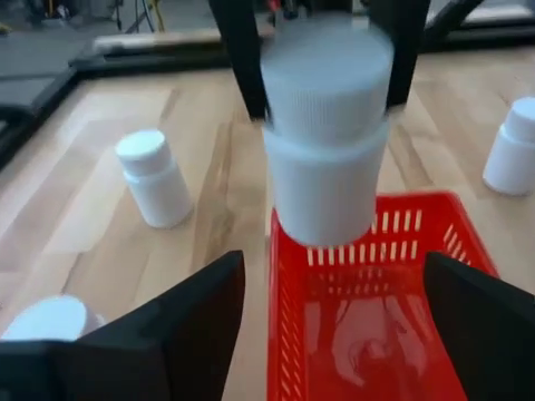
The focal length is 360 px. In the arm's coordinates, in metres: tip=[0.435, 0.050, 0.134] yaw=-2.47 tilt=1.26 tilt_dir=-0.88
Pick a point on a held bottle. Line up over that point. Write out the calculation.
Held bottle: at (324, 138)
Where the gripper would land: below the image
Error right in the image ~ -0.001 m
Error up in the image ~ 0.008 m
Image right, in the arm's axes = (cos(yaw), sin(yaw)) = (cos(-2.47), sin(-2.47)) = (-0.783, -0.622)
Image up, in the arm's axes = (-sin(yaw), cos(yaw)) = (0.622, -0.783)
Move = error right * image right + error up * image up = -0.001 * (-0.783, -0.622) + 0.008 * (0.622, -0.783) = (0.006, -0.006) m
Target = tip + move = (0.435, 0.050) + (0.006, -0.006) = (0.441, 0.044) m
Length of the move = sqrt(0.006**2 + (-0.006)**2) = 0.008 m
Lined up before the move (within 0.02 m)? 0.008 < 0.02, so yes
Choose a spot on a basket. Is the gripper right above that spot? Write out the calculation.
Basket: at (467, 238)
Where the gripper would land: below the image
Error right in the image ~ 0.075 m
Error up in the image ~ 0.069 m
Image right, in the arm's axes = (cos(yaw), sin(yaw)) = (cos(-2.47), sin(-2.47)) = (-0.783, -0.622)
Image up, in the arm's axes = (-sin(yaw), cos(yaw)) = (0.622, -0.783)
Move = error right * image right + error up * image up = 0.075 * (-0.783, -0.622) + 0.069 * (0.622, -0.783) = (-0.016, -0.101) m
Target = tip + move = (0.435, 0.050) + (-0.016, -0.101) = (0.419, -0.051) m
Length of the move = sqrt((-0.016)**2 + (-0.101)**2) = 0.102 m
Lined up (within 0.02 m)? 0.102 >= 0.02, so no
